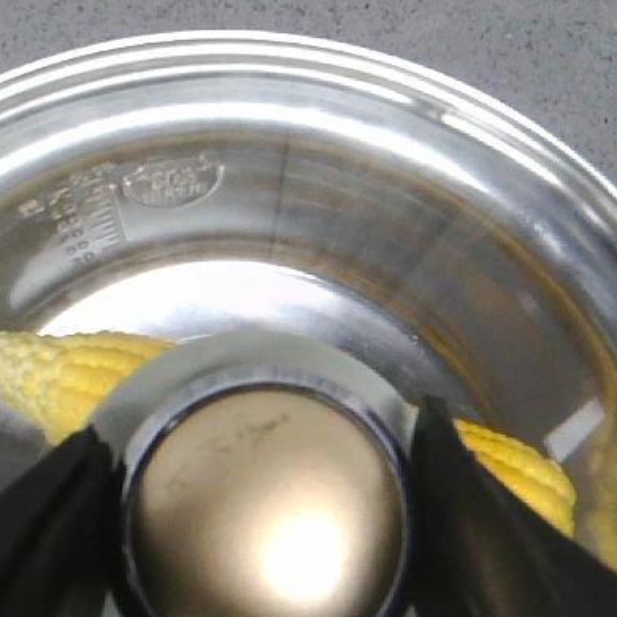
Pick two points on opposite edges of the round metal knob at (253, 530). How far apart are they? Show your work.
Physical size ≈ 3.7 cm
Opposite edges: (130, 530), (403, 530)
Size in pixels = 403 - 130 = 273 px
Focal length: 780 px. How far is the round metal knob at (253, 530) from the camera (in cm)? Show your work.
Distance from the camera = focal length × physical size / size in pixels = 780 × 3.7 / 273 = 10.6 cm
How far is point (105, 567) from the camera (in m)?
0.110
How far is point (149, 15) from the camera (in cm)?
37.4
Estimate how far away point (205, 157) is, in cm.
20.9
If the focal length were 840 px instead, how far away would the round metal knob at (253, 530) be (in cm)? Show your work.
Distance from the camera = focal length × physical size / size in pixels = 840 × 3.7 / 273 = 11.4 cm
